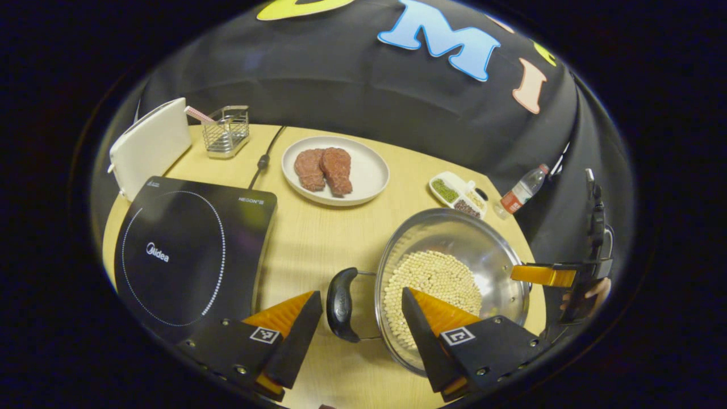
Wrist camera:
**Question:** Is the steel pot at (454,236) less than 47 cm away from where the picture was taken? Format: JSON
**Answer:** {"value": true}

**Question:** Checking: how far is the spot at (276,167) from my camera right now, in centimeters? Format: JSON
**Answer:** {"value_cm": 32.6}

**Question:** Taking 70 cm as the threshold, is the spot at (249,108) beyond it from the camera? Format: JSON
**Answer:** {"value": false}

**Question:** between the spot at (498,177) and the spot at (472,228) which is further from camera
Format: JSON
**Answer:** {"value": "spot at (498,177)"}

**Question:** Which is farther away in this picture, the spot at (326,125) or the spot at (491,322)? Format: JSON
**Answer:** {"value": "spot at (326,125)"}

